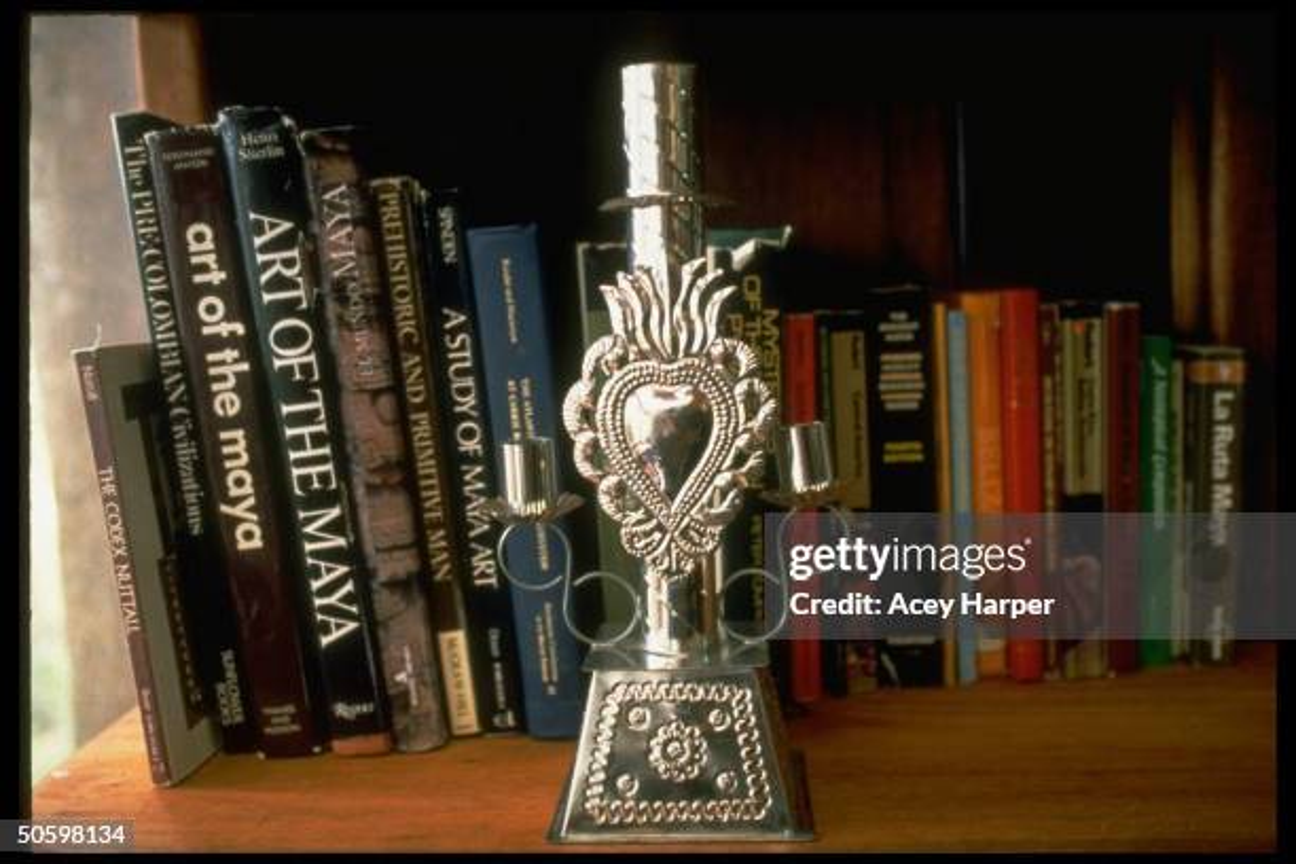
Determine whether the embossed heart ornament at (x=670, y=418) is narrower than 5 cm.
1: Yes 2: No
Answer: 2
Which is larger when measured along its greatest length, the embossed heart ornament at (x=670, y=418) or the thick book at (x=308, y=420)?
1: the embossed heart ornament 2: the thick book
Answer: 2
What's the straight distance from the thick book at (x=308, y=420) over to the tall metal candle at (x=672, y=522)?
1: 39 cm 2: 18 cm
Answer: 2
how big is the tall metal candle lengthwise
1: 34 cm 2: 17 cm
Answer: 1
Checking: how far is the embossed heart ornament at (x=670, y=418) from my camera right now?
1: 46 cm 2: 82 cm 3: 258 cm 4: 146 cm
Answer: 2
